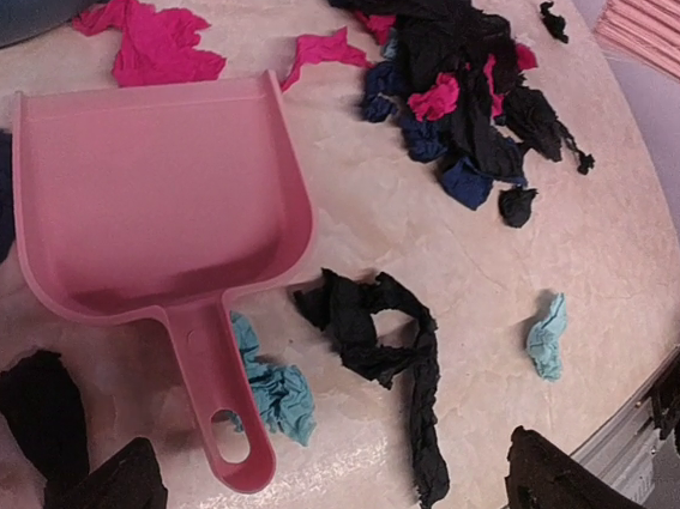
**Question:** Of the magenta scrap at (x=150, y=37) and the dustpan at (x=150, y=181), which would the gripper's fingertips have to travel a shorter distance to reach?
**Answer:** The dustpan.

**Question:** Is the black strip at (x=383, y=349) placed to the right of the hand? Return a boolean.
**Answer:** True

**Question:** For moving the black strip at (x=383, y=349) to the magenta scrap at (x=150, y=37), state the direction in the image: up or down.
**Answer:** Up.

